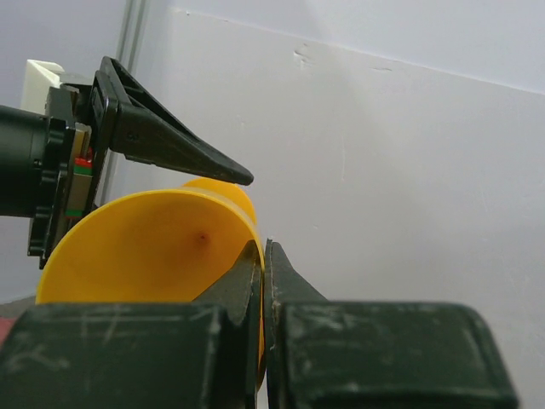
What distance separates point column 496, row 48 from the camera?
0.373 m.
What is the depth value of point column 456, row 112?
0.396 m.
Depth to point column 433, row 90, please.
0.408 m.
i need the depth for point column 471, row 150
0.390 m.
